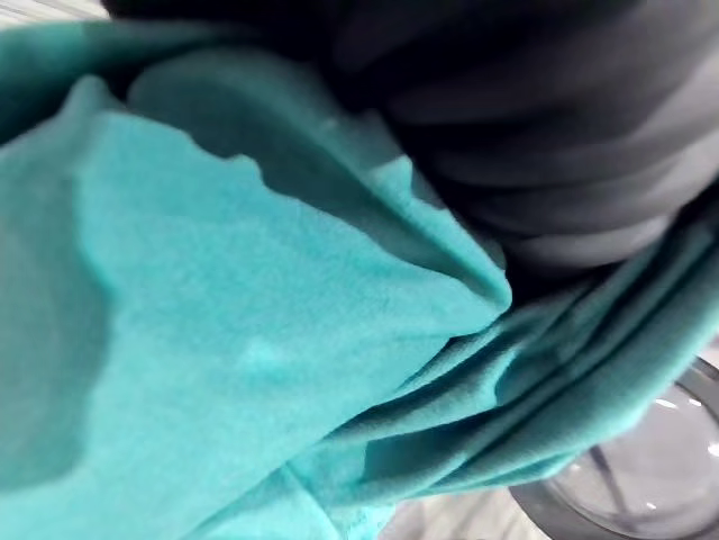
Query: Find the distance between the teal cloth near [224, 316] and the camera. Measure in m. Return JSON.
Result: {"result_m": 0.058}
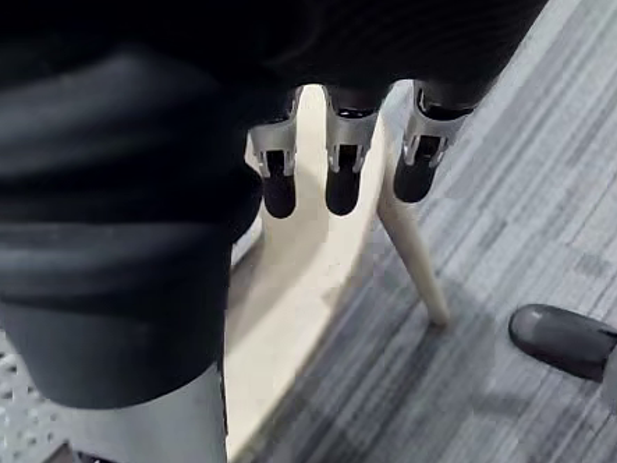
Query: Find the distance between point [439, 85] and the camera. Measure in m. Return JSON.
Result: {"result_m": 0.089}
